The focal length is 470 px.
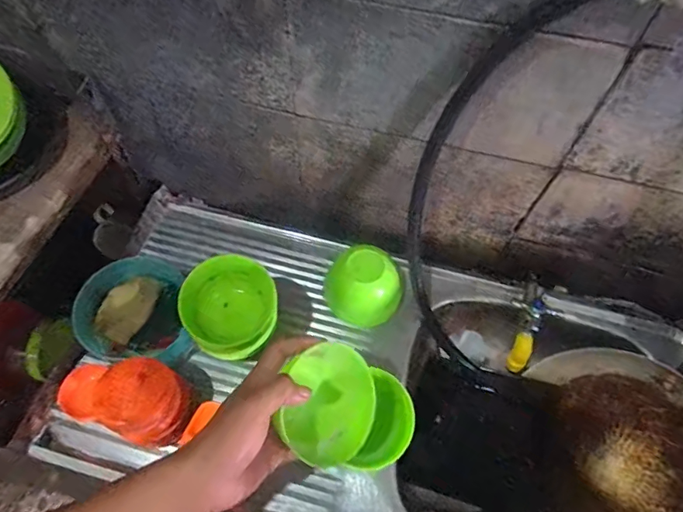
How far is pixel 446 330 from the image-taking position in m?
0.767

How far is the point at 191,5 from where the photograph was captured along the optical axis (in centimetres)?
44.7

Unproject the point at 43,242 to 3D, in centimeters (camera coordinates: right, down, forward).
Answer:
(-35.2, -1.6, 54.7)

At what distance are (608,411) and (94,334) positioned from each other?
71.6 cm

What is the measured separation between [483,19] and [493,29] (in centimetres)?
1.2

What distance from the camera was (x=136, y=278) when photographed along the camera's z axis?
2.173ft

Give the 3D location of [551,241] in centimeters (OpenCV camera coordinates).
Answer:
(28.0, -1.9, 62.4)

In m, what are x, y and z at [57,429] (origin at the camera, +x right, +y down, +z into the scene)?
(-0.360, 0.220, 0.590)

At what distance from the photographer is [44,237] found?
544 mm

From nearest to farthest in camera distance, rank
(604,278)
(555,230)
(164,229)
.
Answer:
(555,230) → (604,278) → (164,229)

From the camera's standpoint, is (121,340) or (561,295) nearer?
(121,340)

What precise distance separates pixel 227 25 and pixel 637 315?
2.220 ft

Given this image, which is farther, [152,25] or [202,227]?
[202,227]

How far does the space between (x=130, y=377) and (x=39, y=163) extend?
28.1 cm

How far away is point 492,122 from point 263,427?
0.365 meters

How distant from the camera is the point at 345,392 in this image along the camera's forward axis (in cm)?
49.7

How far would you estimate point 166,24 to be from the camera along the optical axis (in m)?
0.482

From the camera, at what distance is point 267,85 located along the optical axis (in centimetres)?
51.1

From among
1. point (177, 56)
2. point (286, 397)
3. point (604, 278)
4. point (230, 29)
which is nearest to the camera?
point (286, 397)

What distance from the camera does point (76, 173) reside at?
1.888 feet

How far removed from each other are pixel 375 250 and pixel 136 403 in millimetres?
344

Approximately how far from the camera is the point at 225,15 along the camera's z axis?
1.474 ft

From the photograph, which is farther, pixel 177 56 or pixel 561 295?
pixel 561 295
